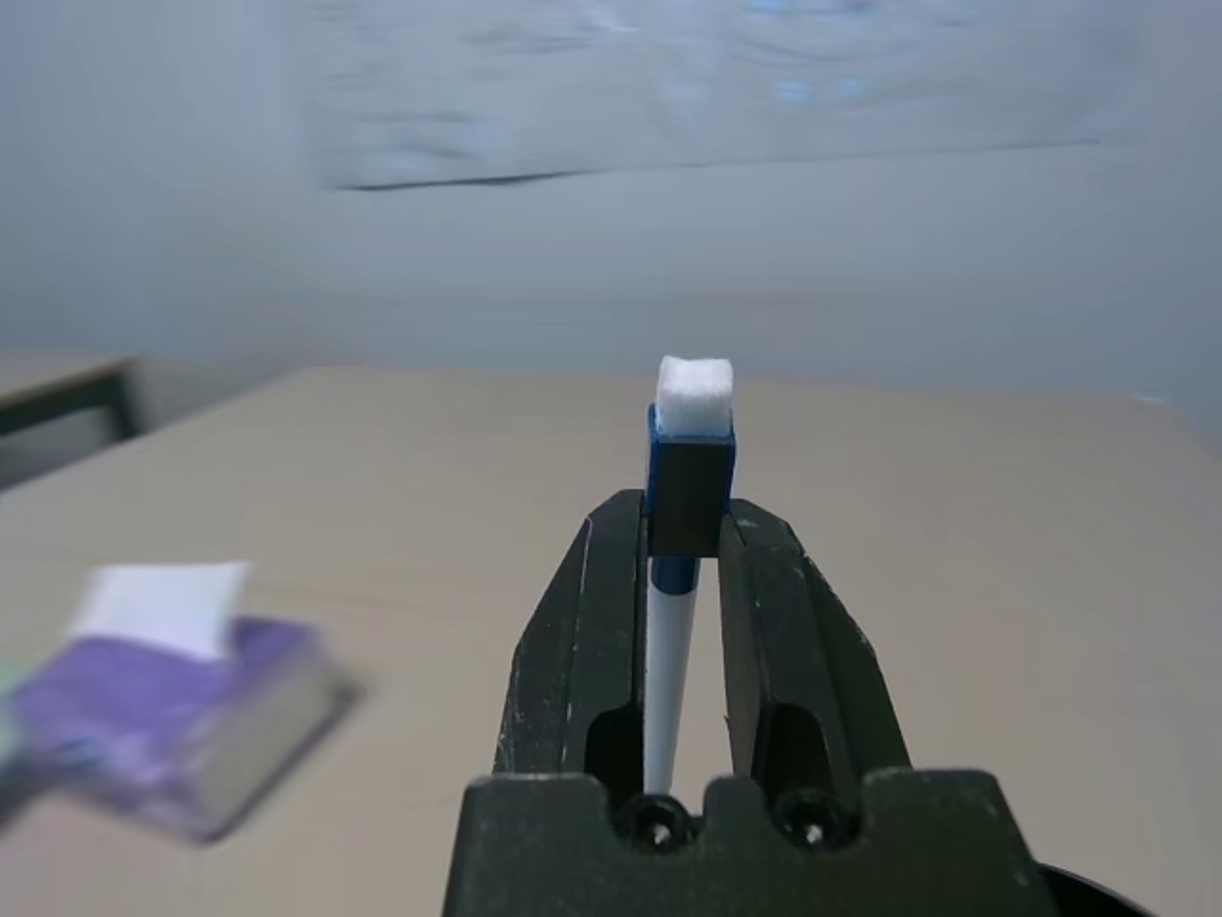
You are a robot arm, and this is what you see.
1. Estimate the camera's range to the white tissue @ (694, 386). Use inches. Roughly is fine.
Relative to the camera, the white tissue @ (694, 386) sits at a depth of 5 in.
